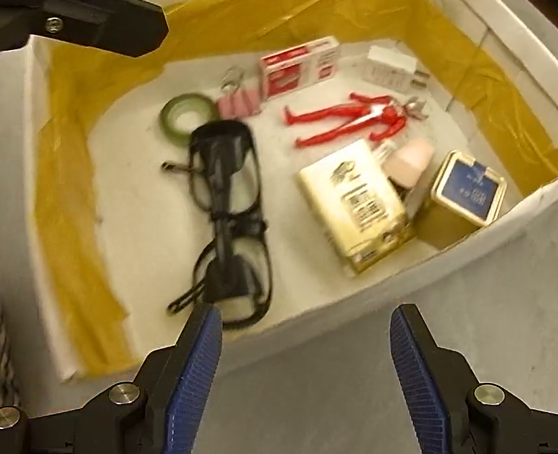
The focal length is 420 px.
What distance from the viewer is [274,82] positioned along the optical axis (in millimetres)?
313

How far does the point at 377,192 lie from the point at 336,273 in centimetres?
6.3

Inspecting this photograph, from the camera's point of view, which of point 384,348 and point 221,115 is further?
point 221,115

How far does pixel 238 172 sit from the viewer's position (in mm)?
278

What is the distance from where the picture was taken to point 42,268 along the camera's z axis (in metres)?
0.14

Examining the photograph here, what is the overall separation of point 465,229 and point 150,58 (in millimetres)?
244

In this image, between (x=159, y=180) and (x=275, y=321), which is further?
(x=159, y=180)

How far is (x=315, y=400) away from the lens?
0.24m

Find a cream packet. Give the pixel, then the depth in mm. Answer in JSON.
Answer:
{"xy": [355, 208], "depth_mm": 239}

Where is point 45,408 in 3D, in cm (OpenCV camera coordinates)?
(-15.3, 12.0, 22.4)

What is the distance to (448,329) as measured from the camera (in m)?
0.26

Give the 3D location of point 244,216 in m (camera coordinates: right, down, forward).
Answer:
(-0.022, -0.007, 0.269)

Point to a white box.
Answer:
[517, 224]

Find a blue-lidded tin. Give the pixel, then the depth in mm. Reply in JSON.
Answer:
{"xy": [470, 191], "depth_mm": 229}

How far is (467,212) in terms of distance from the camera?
223mm

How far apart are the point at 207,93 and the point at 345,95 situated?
116mm

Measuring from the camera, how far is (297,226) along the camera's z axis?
0.935ft

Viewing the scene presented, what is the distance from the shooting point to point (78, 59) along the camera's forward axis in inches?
9.43

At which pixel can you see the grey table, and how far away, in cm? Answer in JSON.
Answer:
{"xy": [544, 367], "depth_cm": 24.7}

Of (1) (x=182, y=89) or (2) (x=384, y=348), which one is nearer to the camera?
(2) (x=384, y=348)

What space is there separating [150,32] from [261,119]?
0.22m
